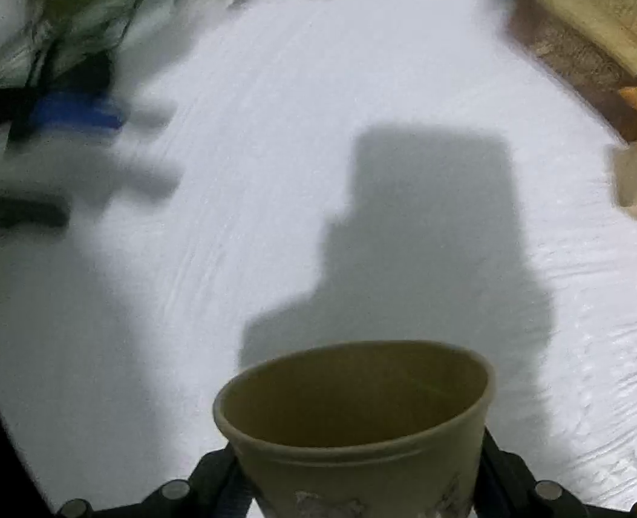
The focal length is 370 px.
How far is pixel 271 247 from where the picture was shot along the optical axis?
0.19m

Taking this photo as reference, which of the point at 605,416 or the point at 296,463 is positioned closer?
the point at 296,463

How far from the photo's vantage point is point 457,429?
0.07m

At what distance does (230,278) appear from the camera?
0.19m

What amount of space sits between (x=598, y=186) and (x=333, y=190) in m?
0.21

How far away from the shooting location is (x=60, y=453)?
14.7cm

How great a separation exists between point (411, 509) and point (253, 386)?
58 mm

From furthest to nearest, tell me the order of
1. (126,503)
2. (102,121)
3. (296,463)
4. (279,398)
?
(102,121) → (126,503) → (279,398) → (296,463)

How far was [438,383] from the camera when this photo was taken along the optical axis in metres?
0.10

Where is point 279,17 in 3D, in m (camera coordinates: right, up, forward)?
(-0.041, 0.224, 0.288)

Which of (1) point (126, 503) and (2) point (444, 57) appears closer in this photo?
(1) point (126, 503)

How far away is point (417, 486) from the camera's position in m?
0.07

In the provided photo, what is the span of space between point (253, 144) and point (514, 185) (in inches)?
6.63

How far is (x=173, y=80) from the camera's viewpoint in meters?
0.25

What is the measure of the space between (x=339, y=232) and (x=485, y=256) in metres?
0.08

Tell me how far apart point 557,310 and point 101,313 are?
0.26 meters

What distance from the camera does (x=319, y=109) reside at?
0.24 m

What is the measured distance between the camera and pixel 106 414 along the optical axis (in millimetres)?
157

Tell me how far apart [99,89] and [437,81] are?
256 mm

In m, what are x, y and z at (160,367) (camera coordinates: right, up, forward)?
(-0.080, -0.051, 0.168)

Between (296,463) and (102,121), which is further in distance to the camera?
(102,121)

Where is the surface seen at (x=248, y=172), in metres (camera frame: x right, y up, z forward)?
(-0.041, 0.052, 0.214)

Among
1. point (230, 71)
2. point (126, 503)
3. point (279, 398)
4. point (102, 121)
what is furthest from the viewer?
point (230, 71)
